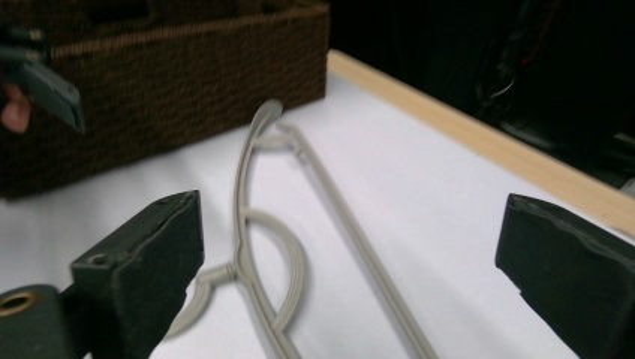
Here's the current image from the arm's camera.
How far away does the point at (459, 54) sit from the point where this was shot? about 132.1 cm
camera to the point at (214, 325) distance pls about 22.7 cm
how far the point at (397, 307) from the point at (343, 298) about 3.9 cm
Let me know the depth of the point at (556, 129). about 134.9 cm
